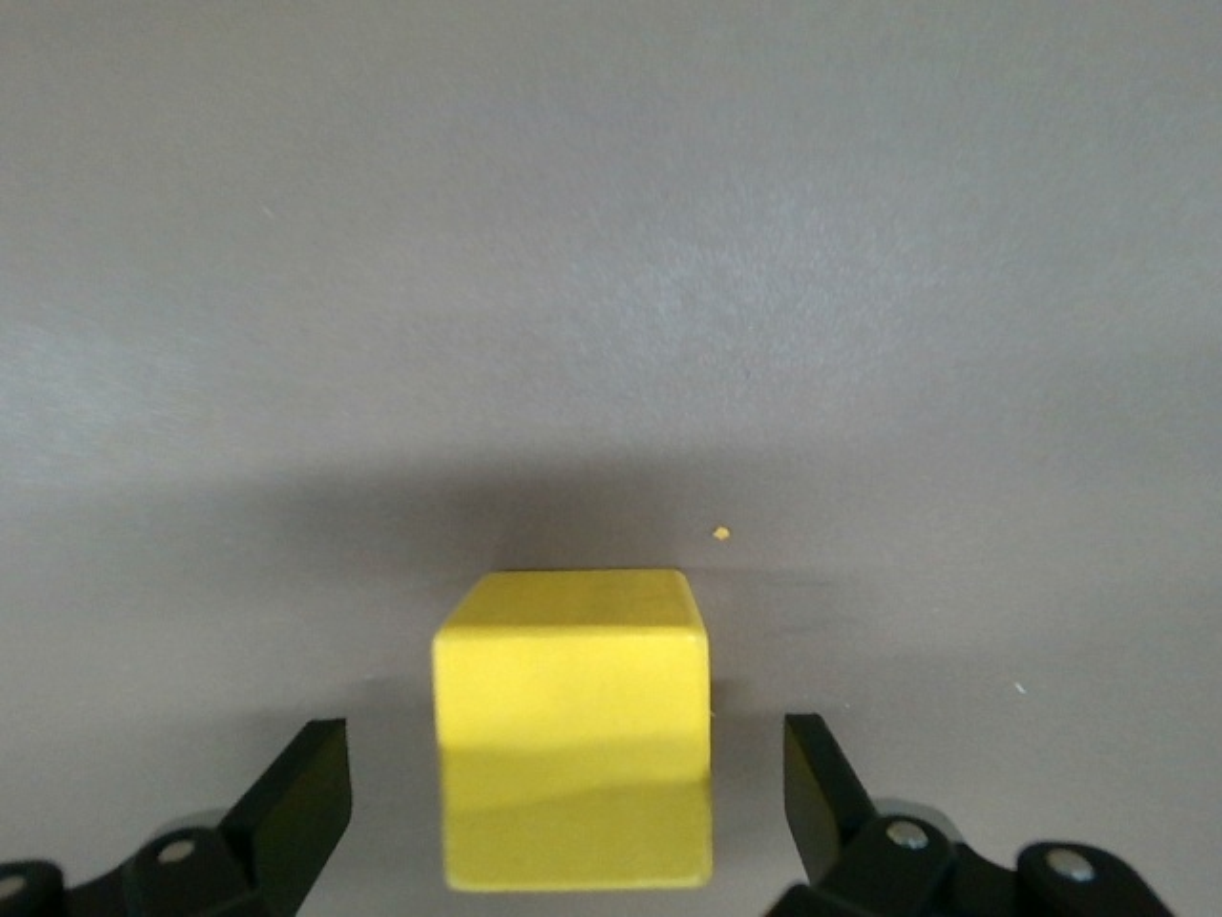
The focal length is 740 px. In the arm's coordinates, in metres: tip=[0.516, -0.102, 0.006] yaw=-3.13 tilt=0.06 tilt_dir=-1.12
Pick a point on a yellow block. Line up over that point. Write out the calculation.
Yellow block: pixel (569, 673)
Spot straight below the gripper: (567, 730)
Offset right in the image: about 0.004 m
Offset up in the image: about 0.025 m
Image right, in the arm's axes = (cos(yaw), sin(yaw)) = (cos(-3.13), sin(-3.13)) = (-1.000, -0.012)
Image up, in the arm's axes = (-sin(yaw), cos(yaw)) = (0.012, -1.000)
Move = offset right * image right + offset up * image up = 0.004 * (-1.000, -0.012) + 0.025 * (0.012, -1.000) = (-0.004, -0.025) m
Goal = tip + move = (0.516, -0.102) + (-0.004, -0.025) = (0.512, -0.127) m
Length of the move = sqrt((-0.004)^2 + (-0.025)^2) = 0.025 m
Already lined up (within 0.02 m)? 0.025 >= 0.02, so no
